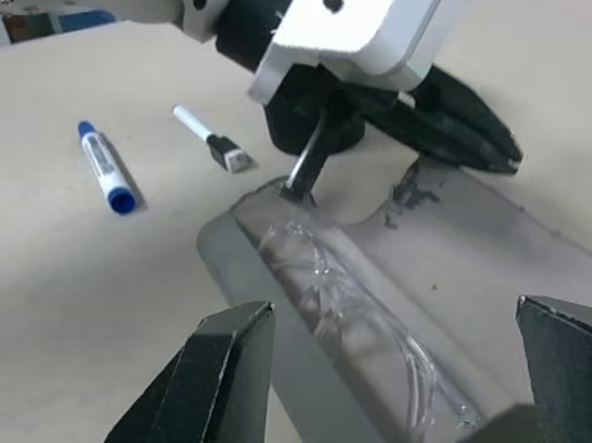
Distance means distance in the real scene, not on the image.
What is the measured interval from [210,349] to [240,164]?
0.863 feet

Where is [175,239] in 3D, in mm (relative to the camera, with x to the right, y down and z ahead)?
(-57, 9, 289)

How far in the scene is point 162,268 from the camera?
271 mm

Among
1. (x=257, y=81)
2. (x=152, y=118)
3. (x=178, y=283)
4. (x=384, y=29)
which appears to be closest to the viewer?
(x=384, y=29)

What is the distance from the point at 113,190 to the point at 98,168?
0.04m

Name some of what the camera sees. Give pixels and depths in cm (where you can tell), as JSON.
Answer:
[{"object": "clear glasses", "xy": [364, 333]}, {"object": "blue-capped marker", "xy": [106, 165], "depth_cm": 34.0}, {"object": "raised lid", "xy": [540, 265], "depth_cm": 20.5}, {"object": "black-capped marker", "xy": [208, 139], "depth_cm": 35.3}]

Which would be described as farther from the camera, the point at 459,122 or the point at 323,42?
the point at 459,122

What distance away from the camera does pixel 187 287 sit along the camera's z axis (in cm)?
25.6

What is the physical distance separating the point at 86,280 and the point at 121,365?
0.204 feet

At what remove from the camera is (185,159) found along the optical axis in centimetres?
35.7

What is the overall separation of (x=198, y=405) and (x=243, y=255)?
14.8 cm

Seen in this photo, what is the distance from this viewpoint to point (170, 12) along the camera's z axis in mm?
227

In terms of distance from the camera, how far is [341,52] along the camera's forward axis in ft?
0.58

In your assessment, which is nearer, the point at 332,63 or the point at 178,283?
the point at 332,63

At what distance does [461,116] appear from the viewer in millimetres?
236

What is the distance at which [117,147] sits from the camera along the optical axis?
1.259ft

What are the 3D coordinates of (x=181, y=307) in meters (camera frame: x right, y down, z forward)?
(-0.046, 0.035, 0.245)

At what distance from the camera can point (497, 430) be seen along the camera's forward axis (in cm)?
14.5
